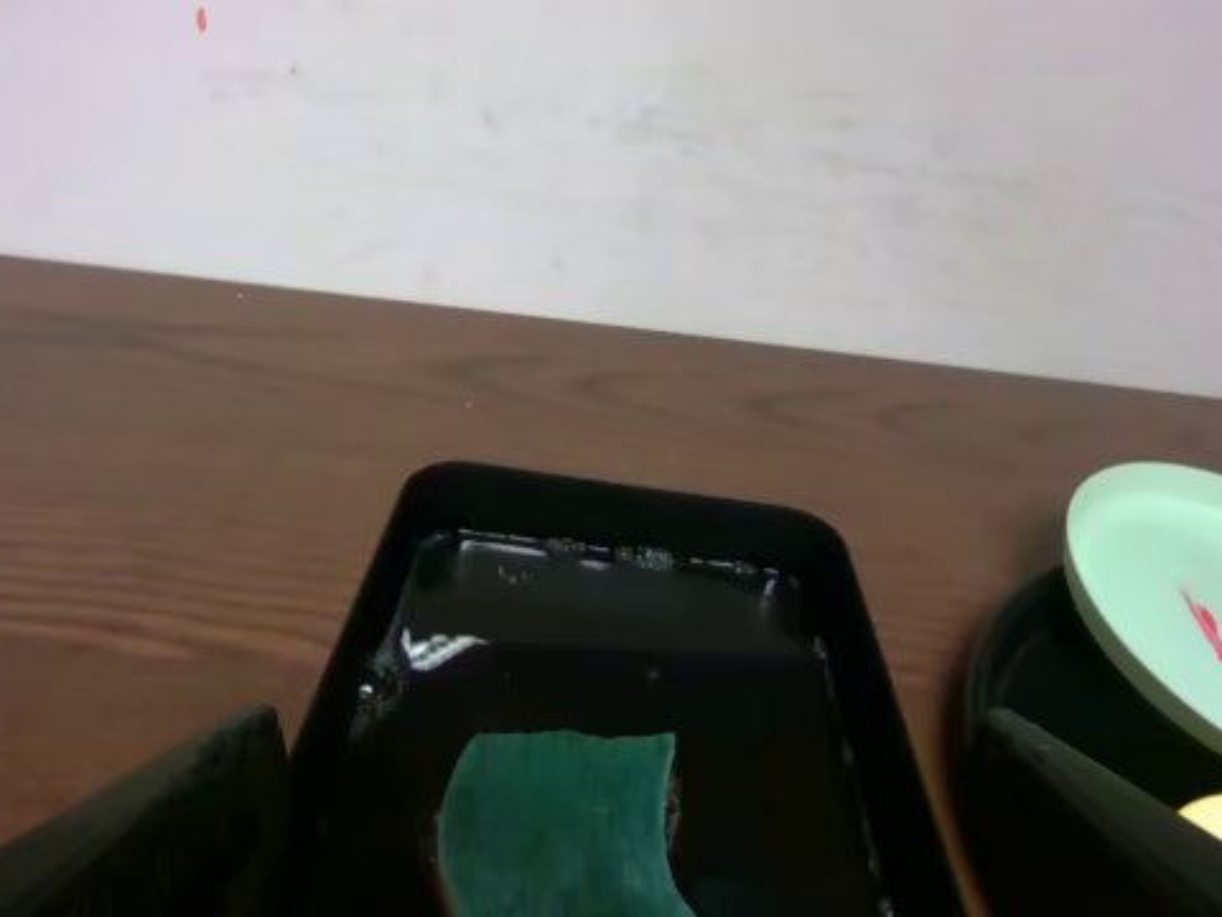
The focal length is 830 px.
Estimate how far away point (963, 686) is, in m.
0.322
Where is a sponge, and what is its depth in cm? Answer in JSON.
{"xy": [566, 816], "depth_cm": 25.6}
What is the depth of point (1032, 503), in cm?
48.1
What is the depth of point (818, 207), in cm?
55.7
